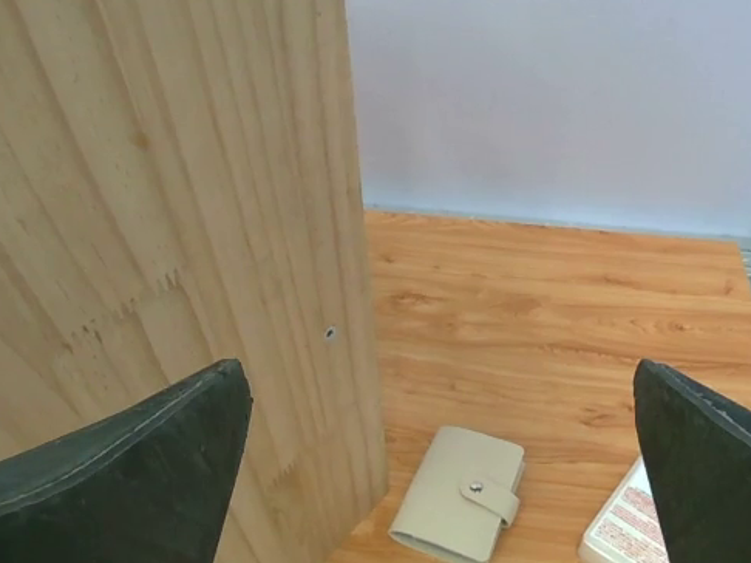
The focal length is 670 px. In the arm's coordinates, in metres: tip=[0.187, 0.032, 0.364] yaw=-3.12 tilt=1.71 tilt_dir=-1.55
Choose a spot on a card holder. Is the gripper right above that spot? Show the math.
Card holder: pixel (461, 500)
Where the gripper would land: below the picture
Offset right in the picture ~ 0.023 m
Offset up in the picture ~ 0.172 m
Picture right, in the arm's axes = (cos(yaw), sin(yaw)) = (cos(-3.12), sin(-3.12)) = (-1.000, -0.022)
Picture up, in the arm's axes = (-sin(yaw), cos(yaw)) = (0.022, -1.000)
Move = offset right * picture right + offset up * picture up = 0.023 * (-1.000, -0.022) + 0.172 * (0.022, -1.000) = (-0.019, -0.173) m
Target = tip + move = (0.187, 0.032) + (-0.019, -0.173) = (0.168, -0.141) m
Length of the move = sqrt((-0.019)**2 + (-0.173)**2) = 0.174 m
Lined up (within 0.02 m)? 0.174 >= 0.02, so no
